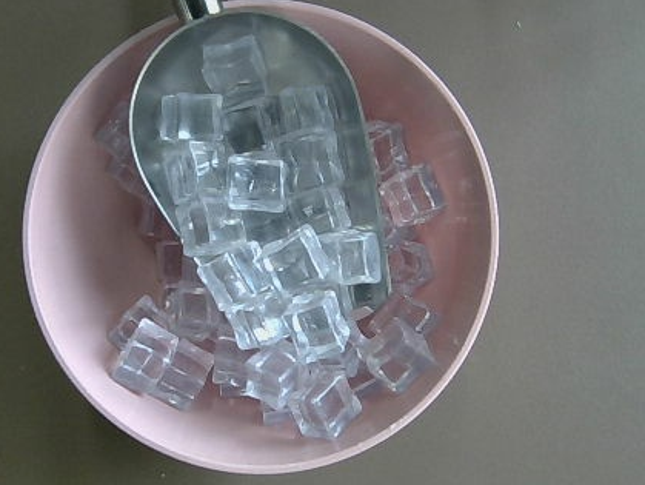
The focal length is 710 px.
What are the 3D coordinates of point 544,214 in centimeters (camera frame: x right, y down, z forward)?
(12.1, -1.5, 40.1)

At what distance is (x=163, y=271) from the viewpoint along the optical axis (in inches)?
14.37

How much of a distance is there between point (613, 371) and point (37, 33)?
0.371 meters

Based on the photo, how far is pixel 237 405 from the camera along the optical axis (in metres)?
0.342

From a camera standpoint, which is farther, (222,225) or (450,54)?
(450,54)

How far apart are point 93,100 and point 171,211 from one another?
0.059 metres

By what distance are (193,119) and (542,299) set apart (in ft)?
0.704

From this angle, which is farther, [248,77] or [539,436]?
[539,436]

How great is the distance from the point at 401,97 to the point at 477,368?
156 millimetres

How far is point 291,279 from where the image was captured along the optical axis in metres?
0.304

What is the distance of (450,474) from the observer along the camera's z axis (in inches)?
15.18

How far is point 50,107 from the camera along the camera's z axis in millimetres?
396

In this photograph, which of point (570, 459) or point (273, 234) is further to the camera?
point (570, 459)

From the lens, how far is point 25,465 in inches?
14.82

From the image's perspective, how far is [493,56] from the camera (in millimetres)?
408

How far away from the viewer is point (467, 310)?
30.7 centimetres

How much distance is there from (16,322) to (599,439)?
1.068 feet

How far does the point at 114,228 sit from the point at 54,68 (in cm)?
11.2

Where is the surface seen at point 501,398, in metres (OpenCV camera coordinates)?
(0.097, 0.085, 0.391)

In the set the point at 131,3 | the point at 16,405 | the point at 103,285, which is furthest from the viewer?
the point at 131,3

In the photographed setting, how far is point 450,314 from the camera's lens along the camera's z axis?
0.322 meters

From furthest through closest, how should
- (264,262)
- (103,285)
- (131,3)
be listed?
(131,3), (103,285), (264,262)

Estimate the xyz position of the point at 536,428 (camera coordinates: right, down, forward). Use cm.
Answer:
(11.6, 10.1, 39.0)
